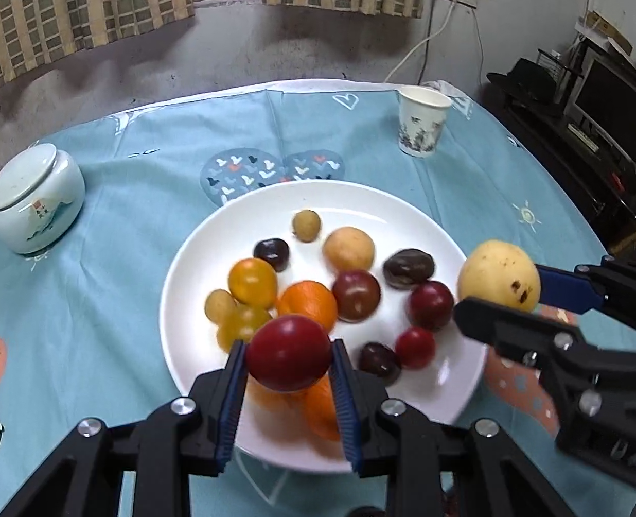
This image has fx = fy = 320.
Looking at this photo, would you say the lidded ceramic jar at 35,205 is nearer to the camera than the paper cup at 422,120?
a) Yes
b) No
a
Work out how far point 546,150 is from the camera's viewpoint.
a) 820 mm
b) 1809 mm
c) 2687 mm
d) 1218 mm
a
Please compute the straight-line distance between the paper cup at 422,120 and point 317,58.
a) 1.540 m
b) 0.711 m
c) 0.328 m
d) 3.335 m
b
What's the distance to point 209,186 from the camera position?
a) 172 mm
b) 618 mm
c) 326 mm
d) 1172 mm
c
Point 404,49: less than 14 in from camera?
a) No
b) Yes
a
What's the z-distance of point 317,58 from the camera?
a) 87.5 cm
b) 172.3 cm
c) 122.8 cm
a
